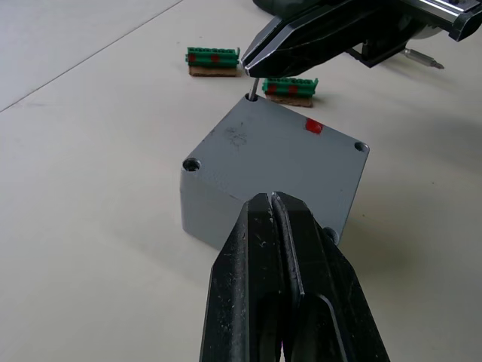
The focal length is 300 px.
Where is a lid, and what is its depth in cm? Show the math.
Position in the image: (282, 144)
Edges: (208, 135), (356, 187)
Size in pixels = √((356 - 208)² + (187 - 135)²) = 157 px
Actual size ≈ 7.5 cm
Distance = focal length × actual size / size in pixels = 300 × 7.5 / 157 = 14.3 cm
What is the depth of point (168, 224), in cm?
16.7
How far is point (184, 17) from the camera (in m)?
0.313
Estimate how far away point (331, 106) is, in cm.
26.5
